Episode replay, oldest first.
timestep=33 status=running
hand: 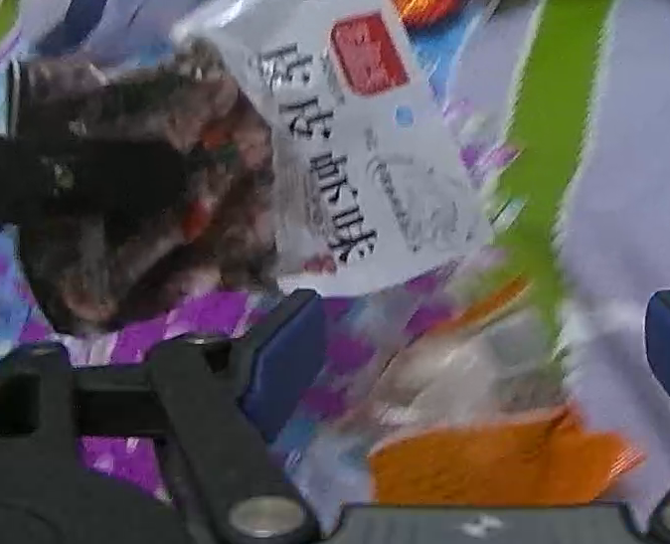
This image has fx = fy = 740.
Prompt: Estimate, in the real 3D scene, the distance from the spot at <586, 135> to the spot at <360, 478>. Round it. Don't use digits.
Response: twenty-one centimetres

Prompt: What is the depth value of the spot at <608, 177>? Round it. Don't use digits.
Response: thirty-three centimetres

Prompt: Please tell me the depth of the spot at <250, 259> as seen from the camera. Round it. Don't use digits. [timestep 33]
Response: twenty-two centimetres

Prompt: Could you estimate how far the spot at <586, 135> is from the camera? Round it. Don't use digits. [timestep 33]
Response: thirty-five centimetres

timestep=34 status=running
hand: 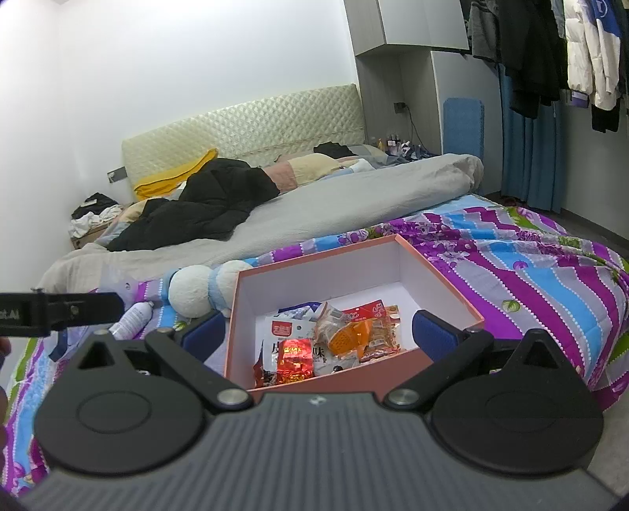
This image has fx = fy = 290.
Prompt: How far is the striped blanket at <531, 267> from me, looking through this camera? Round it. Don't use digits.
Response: fifty-three centimetres

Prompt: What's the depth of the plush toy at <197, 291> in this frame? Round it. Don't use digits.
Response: fifty-nine centimetres

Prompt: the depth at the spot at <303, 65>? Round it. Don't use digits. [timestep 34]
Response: one hundred eighty-eight centimetres

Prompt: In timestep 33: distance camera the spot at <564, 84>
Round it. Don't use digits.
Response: thirty-nine centimetres

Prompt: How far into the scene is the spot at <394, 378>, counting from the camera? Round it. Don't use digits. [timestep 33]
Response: thirty centimetres

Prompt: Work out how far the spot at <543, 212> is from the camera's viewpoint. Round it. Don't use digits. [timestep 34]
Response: one hundred eighty-eight centimetres

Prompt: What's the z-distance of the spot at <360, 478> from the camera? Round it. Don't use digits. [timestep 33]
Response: twenty-eight centimetres

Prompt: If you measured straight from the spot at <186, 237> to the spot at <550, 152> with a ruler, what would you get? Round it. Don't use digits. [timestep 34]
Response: two hundred forty-two centimetres

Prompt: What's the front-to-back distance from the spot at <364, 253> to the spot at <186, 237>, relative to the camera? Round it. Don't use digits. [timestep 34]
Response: thirty-one centimetres

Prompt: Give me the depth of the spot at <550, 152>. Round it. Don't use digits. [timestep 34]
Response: one hundred sixty-three centimetres

